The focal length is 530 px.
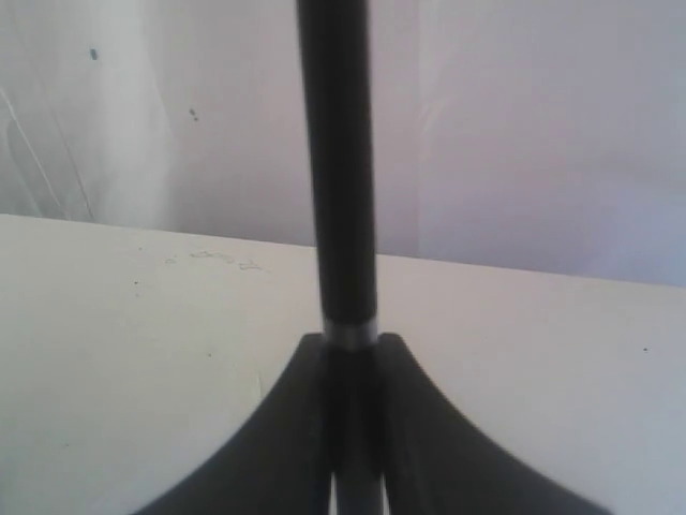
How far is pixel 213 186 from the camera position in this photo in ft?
1.886

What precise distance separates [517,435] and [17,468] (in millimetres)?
319

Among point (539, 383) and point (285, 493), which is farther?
point (539, 383)

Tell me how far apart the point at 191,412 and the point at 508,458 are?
13.06 inches

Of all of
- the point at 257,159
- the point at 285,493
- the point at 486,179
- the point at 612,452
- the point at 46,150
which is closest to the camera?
the point at 285,493

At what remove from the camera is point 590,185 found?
47.7 cm

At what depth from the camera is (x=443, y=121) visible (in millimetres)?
475

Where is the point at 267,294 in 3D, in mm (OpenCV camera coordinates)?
(-64, 51, 451)

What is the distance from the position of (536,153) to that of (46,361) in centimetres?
43.8

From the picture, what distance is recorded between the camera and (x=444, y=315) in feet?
1.374

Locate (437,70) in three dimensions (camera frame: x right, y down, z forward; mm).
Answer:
(81, -140, 449)

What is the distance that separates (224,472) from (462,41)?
423 mm

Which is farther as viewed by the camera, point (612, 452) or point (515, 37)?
point (515, 37)

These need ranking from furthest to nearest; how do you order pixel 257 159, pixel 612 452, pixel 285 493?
pixel 257 159
pixel 612 452
pixel 285 493

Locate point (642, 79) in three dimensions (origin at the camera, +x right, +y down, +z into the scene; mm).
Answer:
(234, -121, 415)

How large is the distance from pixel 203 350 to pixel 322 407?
1.117 ft

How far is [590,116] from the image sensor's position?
1.447 feet

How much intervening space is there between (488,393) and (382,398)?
29.0 centimetres

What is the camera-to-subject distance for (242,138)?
0.530 meters

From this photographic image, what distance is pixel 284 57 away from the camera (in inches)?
18.56

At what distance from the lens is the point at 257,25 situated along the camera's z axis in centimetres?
46.0

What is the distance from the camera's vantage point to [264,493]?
63 mm

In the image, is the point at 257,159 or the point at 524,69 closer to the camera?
the point at 524,69
